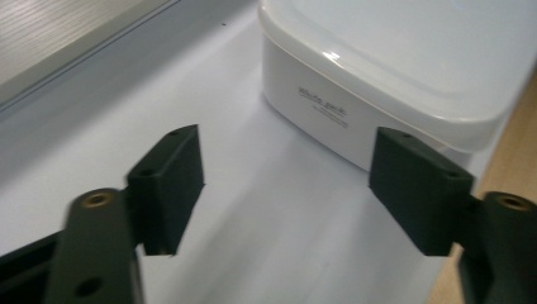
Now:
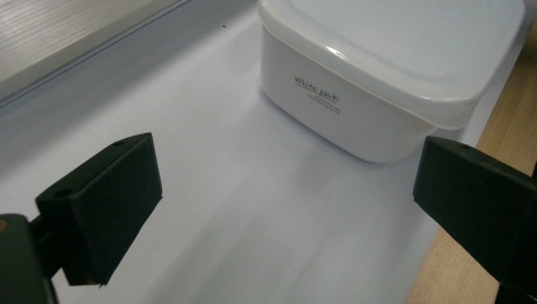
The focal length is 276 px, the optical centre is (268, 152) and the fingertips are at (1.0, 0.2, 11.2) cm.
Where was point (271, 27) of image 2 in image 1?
[272, 34]
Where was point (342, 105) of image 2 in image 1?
[349, 119]
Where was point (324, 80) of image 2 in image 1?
[330, 93]
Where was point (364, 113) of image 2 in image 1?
[372, 128]
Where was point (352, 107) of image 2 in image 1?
[360, 121]
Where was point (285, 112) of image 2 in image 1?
[289, 119]
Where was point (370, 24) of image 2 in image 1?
[380, 30]
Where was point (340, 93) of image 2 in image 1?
[346, 106]
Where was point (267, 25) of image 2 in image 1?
[268, 33]
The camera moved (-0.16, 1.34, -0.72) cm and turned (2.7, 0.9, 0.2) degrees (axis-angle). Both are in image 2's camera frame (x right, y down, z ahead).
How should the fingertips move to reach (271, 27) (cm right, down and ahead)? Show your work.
In image 1: (272, 34)
Lens distortion: small
Without the rotation = (272, 34) rotated by (-2.7, -0.9, -0.2) degrees = (267, 49)
Parallax in y = 49 - 27 = 22 px
Pixels from centre = 49 - 152 = -103 px
Depth = (focal length * move down - pixels from centre * move ahead) / parallax = (276 * 1.34 - (-103) * (-0.72)) / 22 = (369.84 - 74.16) / 22 = 295.68 / 22 = 13.4 cm
Right of the camera = (x - centre x) * depth / focal length = (271 - 268) * 13.4 / 276 = 0.1 cm
Down from the camera = (y - centre y) * depth / focal length = (27 - 152) * 13.4 / 276 = -6.1 cm
From the fingertips = (right, down, depth) - fingertips = (0.1, -6.1, 13.4) - (1.0, 0.2, 11.2) = (-0.9, -6.3, 2.2) cm
If I closed now, would that point be between the fingertips? no
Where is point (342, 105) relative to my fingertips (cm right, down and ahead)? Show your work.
In image 1: (349, 119)
Lens distortion: small
Without the rotation = (349, 119) rotated by (-2.7, -0.9, -0.2) degrees = (344, 132)
Parallax in y = 132 - 105 = 27 px
Pixels from centre = 132 - 152 = -20 px
Depth = (focal length * move down - pixels from centre * move ahead) / parallax = (276 * 1.34 - (-20) * (-0.72)) / 27 = (369.84 - 14.4) / 27 = 355.44 / 27 = 13.2 cm
Right of the camera = (x - centre x) * depth / focal length = (342 - 268) * 13.2 / 276 = 3.5 cm
Down from the camera = (y - centre y) * depth / focal length = (105 - 152) * 13.2 / 276 = -2.2 cm
From the fingertips = (right, down, depth) - fingertips = (3.5, -2.2, 13.2) - (1.0, 0.2, 11.2) = (2.5, -2.4, 2.0) cm
If I closed now, would that point be between the fingertips? no
